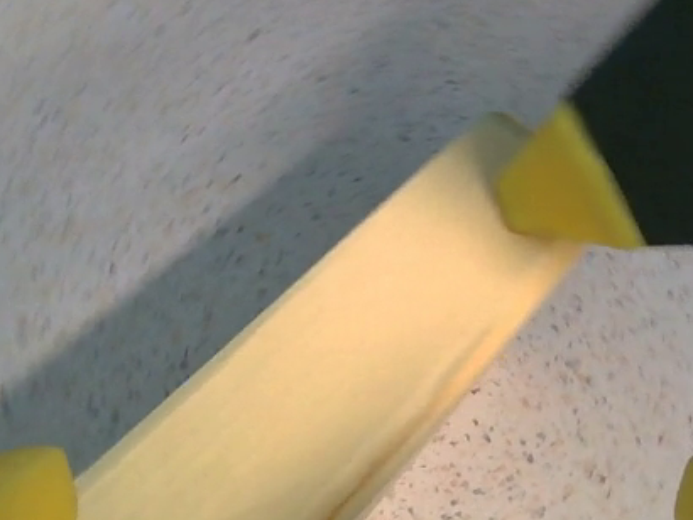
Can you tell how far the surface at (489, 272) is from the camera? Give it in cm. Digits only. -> 15.6
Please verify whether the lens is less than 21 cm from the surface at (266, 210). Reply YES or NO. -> NO.
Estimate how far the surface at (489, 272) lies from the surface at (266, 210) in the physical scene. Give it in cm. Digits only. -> 14.4
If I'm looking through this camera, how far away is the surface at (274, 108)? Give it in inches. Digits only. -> 12.2
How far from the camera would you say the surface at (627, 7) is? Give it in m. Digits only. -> 0.382
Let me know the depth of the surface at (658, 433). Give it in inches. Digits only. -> 9.7
